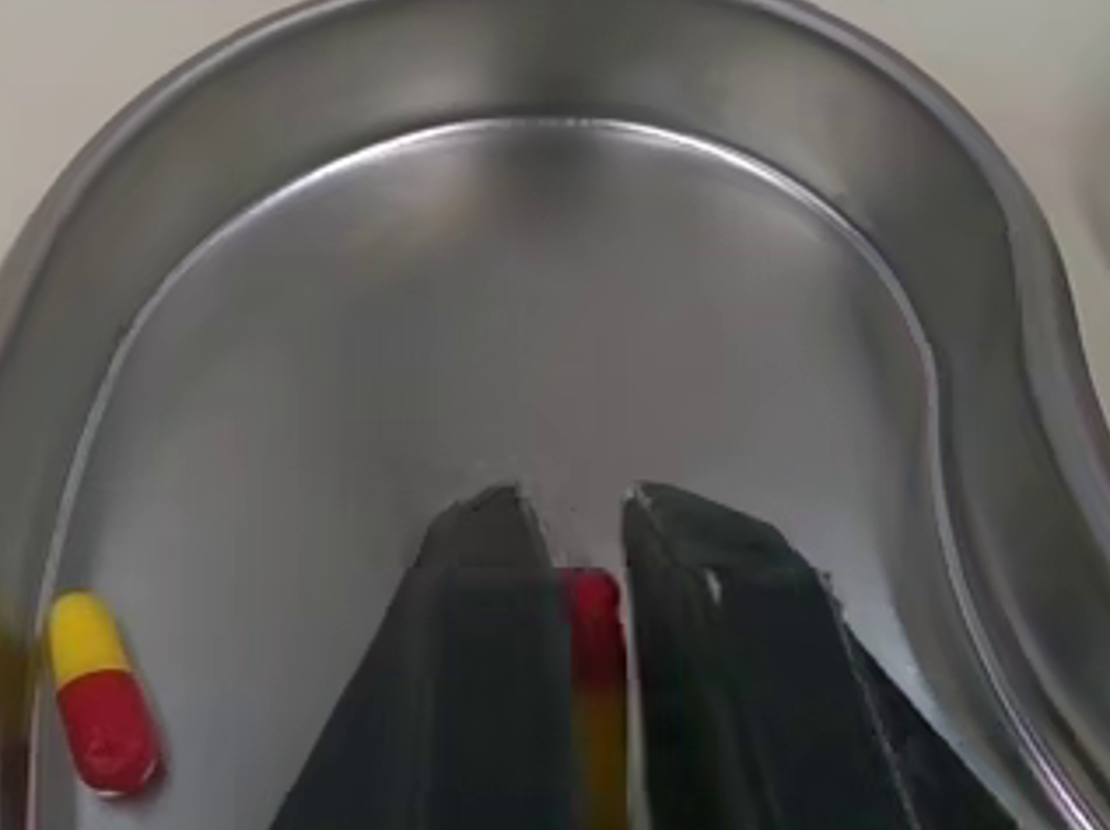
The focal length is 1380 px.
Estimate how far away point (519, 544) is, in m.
0.084
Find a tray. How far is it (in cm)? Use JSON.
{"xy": [572, 232], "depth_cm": 17.4}
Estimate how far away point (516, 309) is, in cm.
16.7
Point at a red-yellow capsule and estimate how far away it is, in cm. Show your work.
Location: (96, 695)
Opposite edges: (70, 592), (127, 791)
Span in the image = sqrt((127 - 70)**2 + (791 - 592)**2) = 207 px
Actual span ~ 2.0 cm
Depth = focal length * actual span / span in the image = 1380 * 2.0 / 207 = 13.3 cm
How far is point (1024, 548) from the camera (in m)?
0.139
